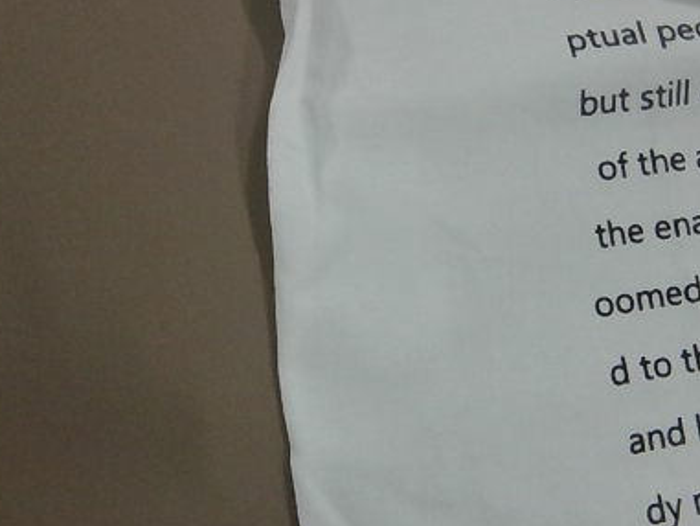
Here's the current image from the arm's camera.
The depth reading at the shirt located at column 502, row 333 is 0.274 m.
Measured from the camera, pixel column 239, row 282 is 0.261 m away.
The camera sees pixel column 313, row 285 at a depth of 0.263 m.
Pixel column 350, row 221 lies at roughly 0.267 m from the camera.
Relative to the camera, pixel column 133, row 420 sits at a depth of 0.251 m.
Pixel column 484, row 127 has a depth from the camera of 0.280 m.
